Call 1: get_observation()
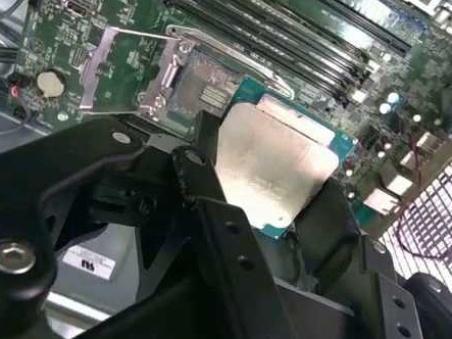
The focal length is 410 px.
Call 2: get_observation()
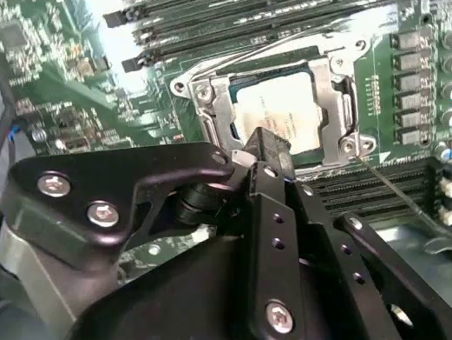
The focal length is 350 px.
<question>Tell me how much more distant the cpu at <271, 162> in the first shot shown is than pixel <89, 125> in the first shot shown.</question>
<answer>approximately 3.8 centimeters</answer>
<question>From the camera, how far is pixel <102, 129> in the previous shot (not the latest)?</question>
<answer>approximately 10.6 centimeters</answer>
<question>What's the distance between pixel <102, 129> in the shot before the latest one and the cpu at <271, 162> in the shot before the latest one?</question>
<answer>approximately 6.1 centimeters</answer>
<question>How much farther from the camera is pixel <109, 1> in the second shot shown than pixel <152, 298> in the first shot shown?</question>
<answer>9.4 centimeters</answer>
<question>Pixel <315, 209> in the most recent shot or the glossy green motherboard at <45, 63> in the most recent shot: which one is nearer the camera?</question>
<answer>pixel <315, 209> in the most recent shot</answer>
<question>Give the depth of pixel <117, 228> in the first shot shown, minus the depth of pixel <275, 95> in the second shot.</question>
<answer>11.2 centimeters</answer>
